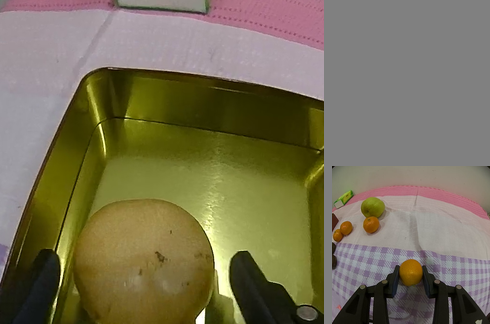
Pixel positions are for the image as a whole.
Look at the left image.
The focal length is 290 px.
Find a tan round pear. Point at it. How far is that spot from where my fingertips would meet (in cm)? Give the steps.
Where the fingertips would meet: pixel (142, 252), depth ≈ 13.1 cm
Tan round pear: pixel (142, 268), depth ≈ 10.5 cm
Forward = object depth - fingertip depth = 10.5 - 13.1 = -2.6 cm
Right of the fingertips ≈ 0.0 cm
Down from the fingertips ≈ 0.0 cm
Total distance = √(forward² + right² + down²) = √((-2.6)² + 0.0² + 0.0²) = 2.6 cm
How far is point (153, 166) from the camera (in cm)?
18.1
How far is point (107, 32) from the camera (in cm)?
25.1
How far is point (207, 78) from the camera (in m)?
0.151
